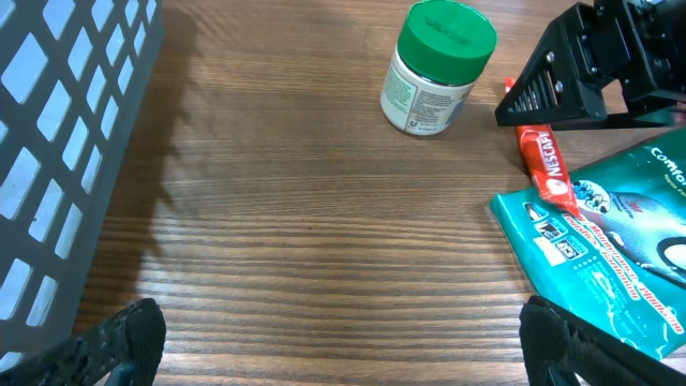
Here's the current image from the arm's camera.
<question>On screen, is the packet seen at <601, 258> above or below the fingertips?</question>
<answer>Above.</answer>
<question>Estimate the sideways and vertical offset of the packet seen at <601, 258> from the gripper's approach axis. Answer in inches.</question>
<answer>right by 7.0, down by 2.9</answer>
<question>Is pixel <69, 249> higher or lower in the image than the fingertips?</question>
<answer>Higher.</answer>
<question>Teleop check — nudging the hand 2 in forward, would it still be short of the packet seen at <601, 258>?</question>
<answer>Yes.</answer>
